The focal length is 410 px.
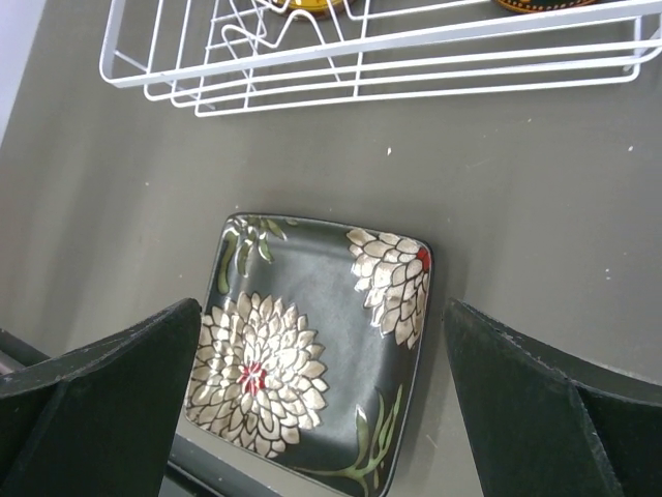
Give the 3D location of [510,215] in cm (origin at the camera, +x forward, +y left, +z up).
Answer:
(29.4, -13.1, 2.6)

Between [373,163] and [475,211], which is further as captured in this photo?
[373,163]

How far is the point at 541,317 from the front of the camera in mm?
277

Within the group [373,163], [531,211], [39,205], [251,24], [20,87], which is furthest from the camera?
[20,87]

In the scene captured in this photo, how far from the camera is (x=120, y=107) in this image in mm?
490

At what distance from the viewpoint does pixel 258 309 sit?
0.36m

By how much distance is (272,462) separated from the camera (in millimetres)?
312

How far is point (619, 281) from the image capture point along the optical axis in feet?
0.86

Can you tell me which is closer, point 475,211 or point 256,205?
point 475,211

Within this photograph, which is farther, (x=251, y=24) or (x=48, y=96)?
(x=48, y=96)

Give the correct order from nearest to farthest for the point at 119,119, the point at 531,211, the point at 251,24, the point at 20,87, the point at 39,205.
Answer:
the point at 531,211
the point at 251,24
the point at 119,119
the point at 39,205
the point at 20,87

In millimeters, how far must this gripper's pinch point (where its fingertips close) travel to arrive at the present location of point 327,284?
193

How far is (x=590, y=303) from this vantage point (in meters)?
0.27

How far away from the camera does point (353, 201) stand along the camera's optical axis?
34.7 centimetres

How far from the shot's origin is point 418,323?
28.7 cm

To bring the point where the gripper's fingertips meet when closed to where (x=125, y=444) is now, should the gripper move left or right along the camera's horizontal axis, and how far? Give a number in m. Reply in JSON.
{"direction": "left", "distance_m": 0.044}

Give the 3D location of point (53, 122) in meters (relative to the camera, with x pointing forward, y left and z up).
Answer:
(0.544, 0.377, 0.176)

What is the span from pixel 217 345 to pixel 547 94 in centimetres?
33.4

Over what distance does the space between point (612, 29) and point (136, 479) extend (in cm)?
37.4

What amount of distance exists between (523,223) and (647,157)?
0.09m

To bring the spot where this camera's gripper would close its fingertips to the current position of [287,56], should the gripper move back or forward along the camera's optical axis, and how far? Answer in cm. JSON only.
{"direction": "forward", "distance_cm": 10.5}

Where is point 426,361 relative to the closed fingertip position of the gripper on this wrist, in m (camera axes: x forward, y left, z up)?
(0.154, -0.075, -0.062)

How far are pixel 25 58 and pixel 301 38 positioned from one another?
0.49 m

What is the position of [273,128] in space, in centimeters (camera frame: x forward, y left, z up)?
(39.2, 5.5, 11.9)

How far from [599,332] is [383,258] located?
0.15 meters

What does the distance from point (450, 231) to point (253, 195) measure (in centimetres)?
18.8

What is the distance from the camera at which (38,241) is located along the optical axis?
0.52m
